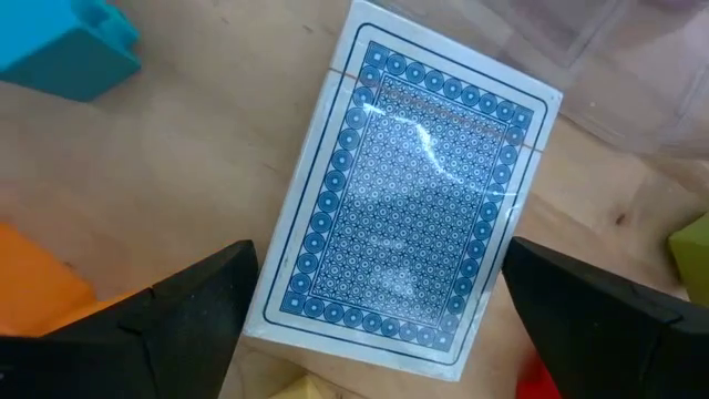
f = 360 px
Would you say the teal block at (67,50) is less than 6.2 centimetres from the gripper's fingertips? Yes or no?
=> no
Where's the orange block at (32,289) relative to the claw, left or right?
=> left
